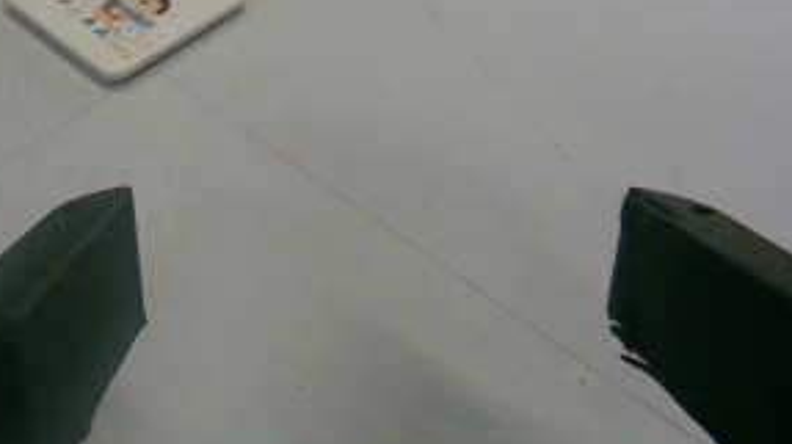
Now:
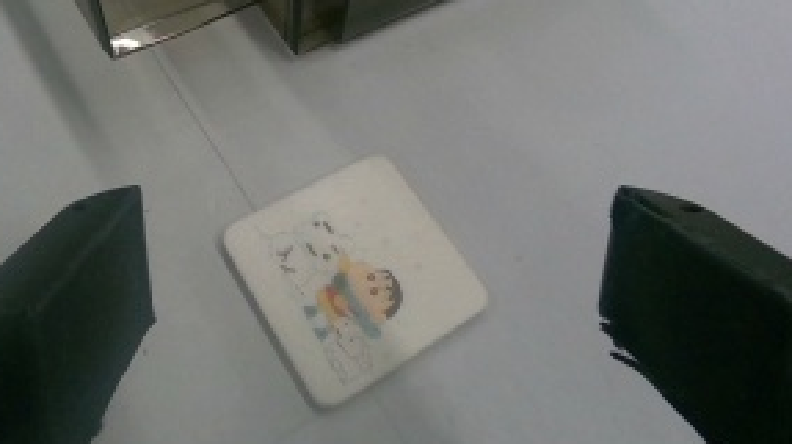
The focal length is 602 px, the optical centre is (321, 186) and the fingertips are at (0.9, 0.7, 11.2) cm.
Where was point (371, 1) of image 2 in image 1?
out of view
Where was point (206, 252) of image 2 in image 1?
out of view
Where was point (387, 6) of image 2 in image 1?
out of view
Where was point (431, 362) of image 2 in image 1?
[208, 44]
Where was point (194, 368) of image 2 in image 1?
out of view
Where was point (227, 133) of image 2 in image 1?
out of view
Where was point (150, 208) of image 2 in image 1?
out of view
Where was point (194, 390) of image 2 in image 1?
out of view
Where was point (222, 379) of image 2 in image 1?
[18, 83]
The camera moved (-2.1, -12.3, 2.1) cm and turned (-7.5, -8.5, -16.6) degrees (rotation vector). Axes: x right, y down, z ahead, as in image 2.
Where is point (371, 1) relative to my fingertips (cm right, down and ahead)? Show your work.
Match in image 1: out of view, so can't triangulate
Depth by eye ≈ 19.7 cm
Right of the camera = (x - centre x) * depth / focal length = (371 - 321) * 19.7 / 602 = 1.6 cm
Down from the camera = (y - centre y) * depth / focal length = (1 - 186) * 19.7 / 602 = -6.1 cm
From the fingertips = (right, down, depth) - fingertips = (1.6, -6.1, 19.7) - (0.9, 0.7, 11.2) = (0.7, -6.8, 8.5) cm
Is that point where the fingertips would close? no
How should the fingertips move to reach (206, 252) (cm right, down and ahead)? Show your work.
Match in image 1: out of view, so can't triangulate
Depth by eye ≈ 17.2 cm
Right of the camera = (x - centre x) * depth / focal length = (206 - 321) * 17.2 / 602 = -3.3 cm
Down from the camera = (y - centre y) * depth / focal length = (252 - 186) * 17.2 / 602 = 1.9 cm
From the fingertips = (right, down, depth) - fingertips = (-3.3, 1.9, 17.2) - (0.9, 0.7, 11.2) = (-4.2, 1.2, 6.0) cm
Is that point where the fingertips would close? no
